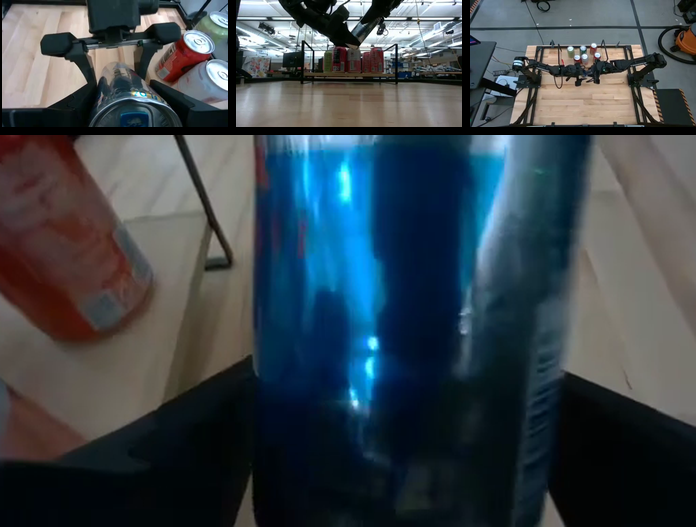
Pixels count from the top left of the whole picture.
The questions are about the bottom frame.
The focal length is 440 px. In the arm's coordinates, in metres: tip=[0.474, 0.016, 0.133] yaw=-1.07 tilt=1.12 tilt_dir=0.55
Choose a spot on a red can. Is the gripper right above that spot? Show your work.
Red can: pixel (33, 215)
Going straight down, the gripper lands at: (395, 377)
Offset right in the image: about -0.141 m
Offset up in the image: about 0.084 m
Image right, in the arm's axes = (cos(yaw), sin(yaw)) = (cos(-1.07), sin(-1.07)) = (0.480, -0.877)
Image up, in the arm's axes = (-sin(yaw), cos(yaw)) = (0.877, 0.480)
Move = offset right * image right + offset up * image up = -0.141 * (0.480, -0.877) + 0.084 * (0.877, 0.480) = (0.006, 0.164) m
Goal = tip + move = (0.474, 0.016) + (0.006, 0.164) = (0.480, 0.180) m
Distance to move = sqrt(0.006^2 + 0.164^2) = 0.164 m
Lined up (within 0.02 m)? 0.164 >= 0.02, so no
